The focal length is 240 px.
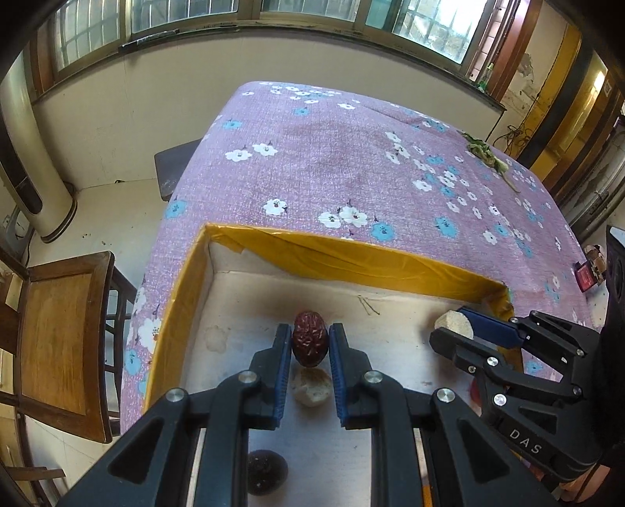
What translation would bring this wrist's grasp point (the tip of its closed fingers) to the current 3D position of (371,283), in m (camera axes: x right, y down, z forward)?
(0.042, -0.025, 0.025)

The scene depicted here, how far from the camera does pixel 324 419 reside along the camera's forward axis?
0.116 metres

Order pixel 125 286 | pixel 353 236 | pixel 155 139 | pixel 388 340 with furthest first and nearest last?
pixel 155 139, pixel 125 286, pixel 353 236, pixel 388 340

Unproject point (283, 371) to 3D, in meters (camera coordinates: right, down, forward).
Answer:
(-0.009, 0.039, 0.084)

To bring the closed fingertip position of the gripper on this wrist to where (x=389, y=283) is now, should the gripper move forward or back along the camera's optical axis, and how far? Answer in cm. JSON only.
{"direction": "forward", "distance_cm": 2.4}

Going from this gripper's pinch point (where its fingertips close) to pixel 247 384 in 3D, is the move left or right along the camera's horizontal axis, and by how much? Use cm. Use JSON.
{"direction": "left", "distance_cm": 2.0}

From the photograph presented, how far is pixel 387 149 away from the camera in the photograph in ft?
0.882

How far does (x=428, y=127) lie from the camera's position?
36.7 centimetres

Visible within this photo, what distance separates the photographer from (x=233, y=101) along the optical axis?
29.2cm

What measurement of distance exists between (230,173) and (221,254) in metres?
0.108

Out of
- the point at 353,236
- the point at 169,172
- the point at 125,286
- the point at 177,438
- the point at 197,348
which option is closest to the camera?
the point at 177,438

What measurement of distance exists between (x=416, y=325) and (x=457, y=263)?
0.301ft

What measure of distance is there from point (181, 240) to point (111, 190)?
5.116 feet

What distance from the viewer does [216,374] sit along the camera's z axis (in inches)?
4.57

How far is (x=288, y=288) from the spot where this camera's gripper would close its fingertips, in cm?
3.3

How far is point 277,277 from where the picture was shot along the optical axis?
0.151 metres

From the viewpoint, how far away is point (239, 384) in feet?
0.235

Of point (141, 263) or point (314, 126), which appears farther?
point (141, 263)

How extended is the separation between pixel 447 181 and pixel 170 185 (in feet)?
2.095

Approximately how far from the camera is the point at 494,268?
0.684 ft

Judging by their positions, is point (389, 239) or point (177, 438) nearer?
point (177, 438)

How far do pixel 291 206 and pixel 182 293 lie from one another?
0.408 feet

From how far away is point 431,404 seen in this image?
6.1 centimetres

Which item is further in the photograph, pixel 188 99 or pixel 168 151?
pixel 188 99

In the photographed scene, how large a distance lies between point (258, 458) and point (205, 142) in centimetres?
28.9

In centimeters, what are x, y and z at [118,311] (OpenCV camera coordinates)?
(-48.2, 10.9, 46.2)

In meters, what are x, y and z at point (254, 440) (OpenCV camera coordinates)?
(-0.029, 0.092, 0.102)
